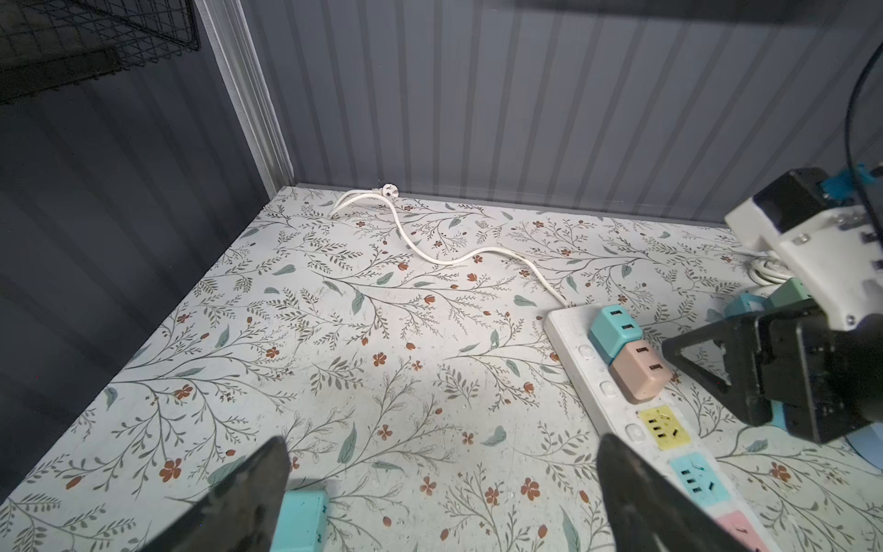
As seen in this image, should the gripper go up or down to move away from the loose teal plug at (302, 520)? Answer in JSON. -> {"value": "up"}
To bring the loose teal plug at (302, 520) to the tan-pink plug at (640, 371), is the motion to the right or to the left in the image? Answer in JSON. -> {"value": "right"}
In the camera image, is the tan-pink plug at (640, 371) up or down from the loose teal plug at (302, 520)? Answer in JSON. -> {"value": "up"}
